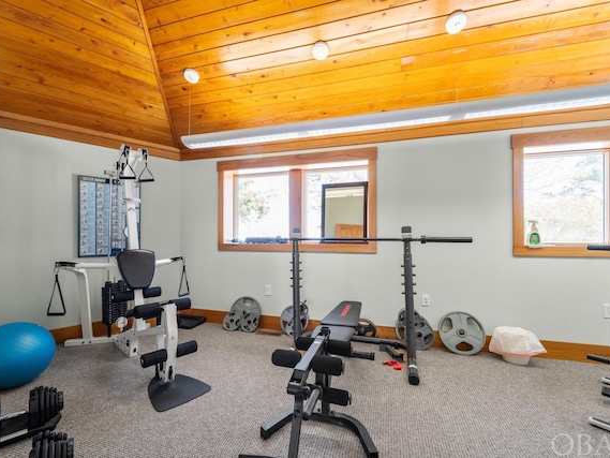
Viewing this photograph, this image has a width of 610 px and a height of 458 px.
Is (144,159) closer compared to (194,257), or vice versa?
(144,159)

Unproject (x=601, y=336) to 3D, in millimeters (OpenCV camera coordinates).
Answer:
(2683, 970, 2896)

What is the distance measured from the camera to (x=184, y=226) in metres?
4.27

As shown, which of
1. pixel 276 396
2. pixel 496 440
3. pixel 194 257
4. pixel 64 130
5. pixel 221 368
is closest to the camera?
pixel 496 440

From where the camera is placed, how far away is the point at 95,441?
1.71m

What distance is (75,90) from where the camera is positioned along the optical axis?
3100 mm

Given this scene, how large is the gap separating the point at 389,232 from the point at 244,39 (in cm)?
242

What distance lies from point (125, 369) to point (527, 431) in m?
2.94

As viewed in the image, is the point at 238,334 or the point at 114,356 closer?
the point at 114,356

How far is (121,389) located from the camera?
2287 mm

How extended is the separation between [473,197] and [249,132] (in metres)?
2.34

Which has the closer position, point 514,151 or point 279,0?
point 279,0

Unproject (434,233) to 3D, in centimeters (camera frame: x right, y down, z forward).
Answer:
(136, 5, 333)

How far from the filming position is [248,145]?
398 centimetres

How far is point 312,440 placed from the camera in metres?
1.75

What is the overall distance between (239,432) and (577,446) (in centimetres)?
186

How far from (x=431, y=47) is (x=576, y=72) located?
4.12 feet

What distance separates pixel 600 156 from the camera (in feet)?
10.1

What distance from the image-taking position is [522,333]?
9.41ft

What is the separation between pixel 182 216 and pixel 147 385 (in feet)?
7.92

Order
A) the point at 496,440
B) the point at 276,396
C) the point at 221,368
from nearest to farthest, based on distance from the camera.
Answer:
the point at 496,440, the point at 276,396, the point at 221,368

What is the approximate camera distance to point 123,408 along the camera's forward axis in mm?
2044

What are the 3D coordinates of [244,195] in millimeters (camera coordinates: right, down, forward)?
(-830, -456, 4278)
